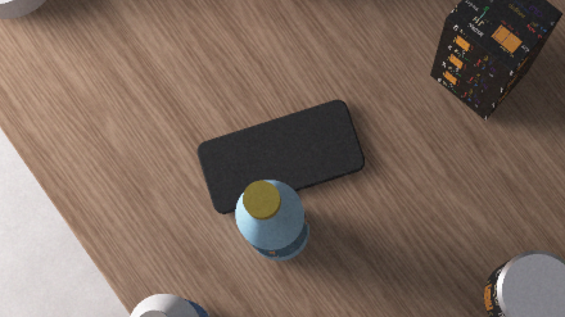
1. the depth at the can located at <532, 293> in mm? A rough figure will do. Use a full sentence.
Seen from the camera, the can located at <532, 293> lies at a depth of 1005 mm.
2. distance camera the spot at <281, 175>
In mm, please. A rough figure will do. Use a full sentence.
The distance between the lens and the spot at <281, 175> is 1140 mm.
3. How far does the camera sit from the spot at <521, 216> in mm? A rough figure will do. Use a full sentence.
The spot at <521, 216> lies at roughly 1127 mm from the camera.
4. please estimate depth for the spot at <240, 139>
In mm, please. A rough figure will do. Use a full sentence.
Seen from the camera, the spot at <240, 139> lies at a depth of 1149 mm.
